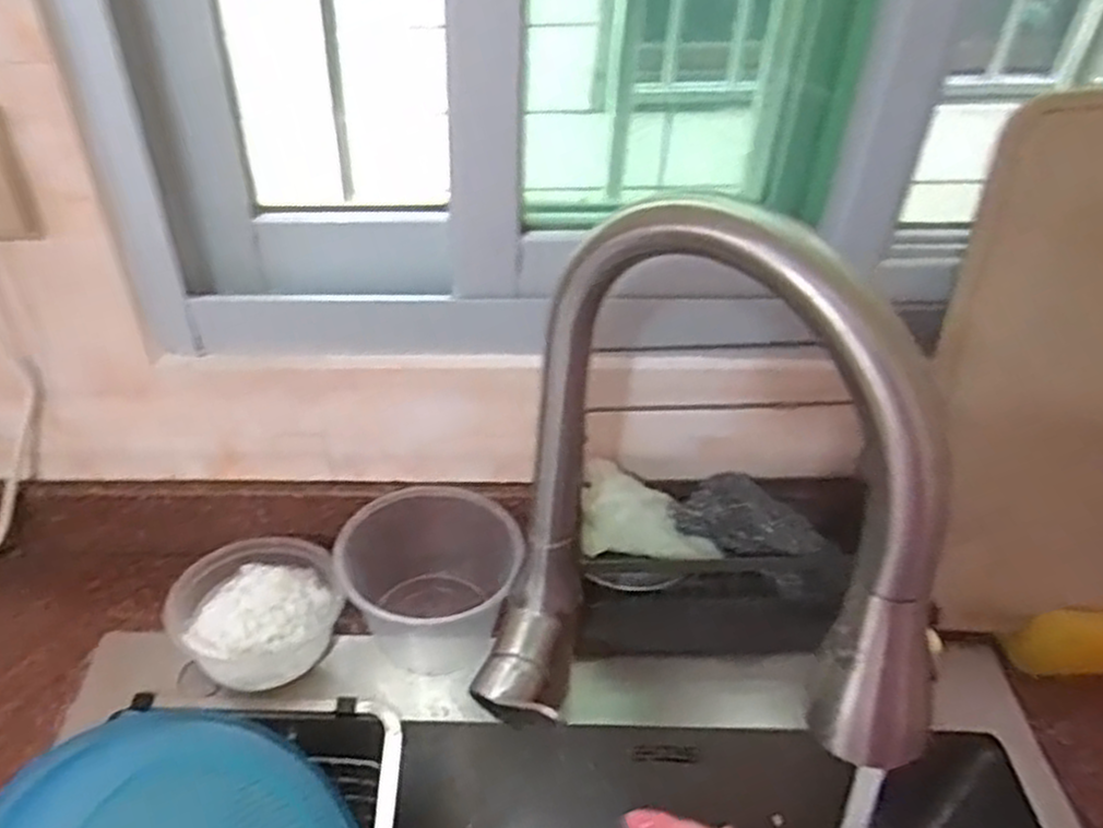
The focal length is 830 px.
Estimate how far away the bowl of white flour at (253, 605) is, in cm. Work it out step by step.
Edges: (162, 608), (343, 608)
True size ≈ 14.5 cm
Size in the image = 343 - 162 = 181 px
Distance = focal length * true size / size in the image = 830 * 14.5 / 181 = 66.5 cm
